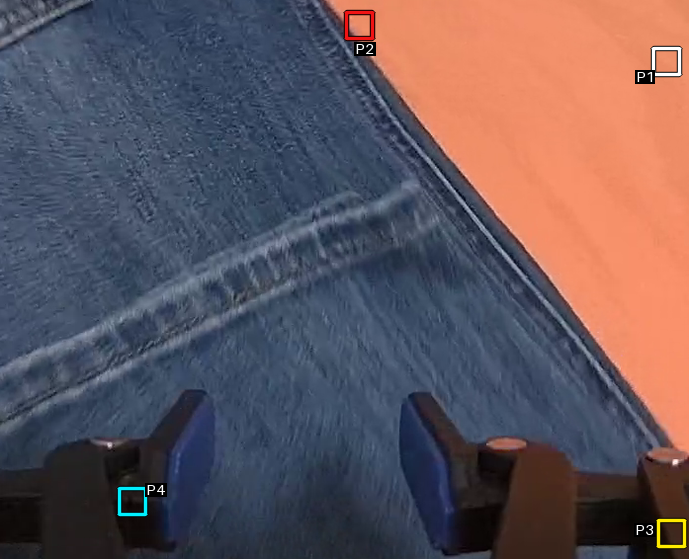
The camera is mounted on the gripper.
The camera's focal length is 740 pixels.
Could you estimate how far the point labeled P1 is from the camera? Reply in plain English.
The camera is 43.2 cm from the point labeled P1.
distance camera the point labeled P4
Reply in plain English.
Roughly 8.8 cm.
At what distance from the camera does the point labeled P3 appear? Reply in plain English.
Approximately 7.1 cm.
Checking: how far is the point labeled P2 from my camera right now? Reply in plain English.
Somewhere near 34.9 cm.
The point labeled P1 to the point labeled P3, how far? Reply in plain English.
Straight line: 43.5 cm.
